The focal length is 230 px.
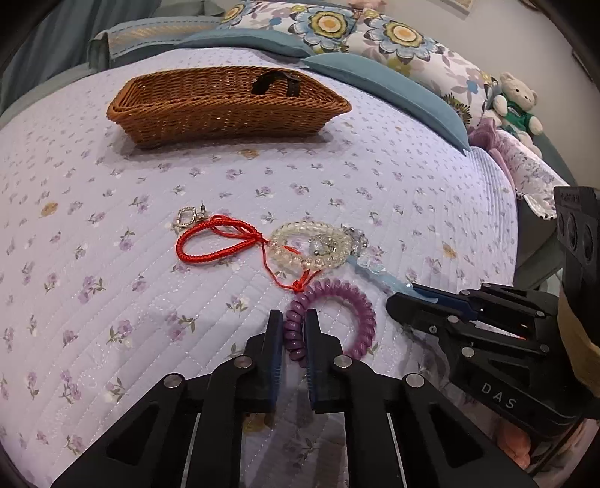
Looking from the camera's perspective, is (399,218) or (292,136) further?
(292,136)

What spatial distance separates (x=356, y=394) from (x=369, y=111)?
61.8 cm

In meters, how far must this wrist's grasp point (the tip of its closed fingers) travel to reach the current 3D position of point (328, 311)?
0.02

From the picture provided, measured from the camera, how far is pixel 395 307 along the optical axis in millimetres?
139

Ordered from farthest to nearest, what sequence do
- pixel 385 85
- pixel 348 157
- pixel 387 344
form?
pixel 385 85 → pixel 348 157 → pixel 387 344

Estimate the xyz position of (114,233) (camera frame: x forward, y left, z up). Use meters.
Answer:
(0.125, 0.126, 0.017)

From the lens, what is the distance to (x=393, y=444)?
0.136 feet

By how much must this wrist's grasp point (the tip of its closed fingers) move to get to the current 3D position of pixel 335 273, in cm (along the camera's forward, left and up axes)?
(2.5, -2.7, 2.4)

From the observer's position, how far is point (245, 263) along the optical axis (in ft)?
0.47

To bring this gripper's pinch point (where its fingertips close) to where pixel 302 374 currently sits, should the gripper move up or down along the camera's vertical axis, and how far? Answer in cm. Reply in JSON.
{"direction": "down", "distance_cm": 2.6}

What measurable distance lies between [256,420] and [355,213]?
18.1cm

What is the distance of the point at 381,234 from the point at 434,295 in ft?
0.26

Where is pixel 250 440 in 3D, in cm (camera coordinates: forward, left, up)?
(8.1, 2.1, -8.4)

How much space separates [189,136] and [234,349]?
22.3 cm

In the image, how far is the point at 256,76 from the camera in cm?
29.9

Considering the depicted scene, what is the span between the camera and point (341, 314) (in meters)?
0.14

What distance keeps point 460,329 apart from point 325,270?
0.309 feet

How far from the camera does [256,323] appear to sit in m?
0.12

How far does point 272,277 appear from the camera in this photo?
14.2cm

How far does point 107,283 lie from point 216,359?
3.20 inches

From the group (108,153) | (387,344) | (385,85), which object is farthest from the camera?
(385,85)

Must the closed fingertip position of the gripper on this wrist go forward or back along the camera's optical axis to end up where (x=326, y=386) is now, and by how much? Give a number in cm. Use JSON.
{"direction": "back", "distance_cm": 5.9}

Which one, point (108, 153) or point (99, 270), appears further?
point (108, 153)

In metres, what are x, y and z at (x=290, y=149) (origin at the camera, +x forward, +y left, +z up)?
(0.252, 0.006, 0.127)

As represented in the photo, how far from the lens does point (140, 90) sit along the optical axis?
0.703ft

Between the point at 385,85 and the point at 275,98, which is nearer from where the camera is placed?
the point at 275,98

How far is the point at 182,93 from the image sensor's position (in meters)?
0.26
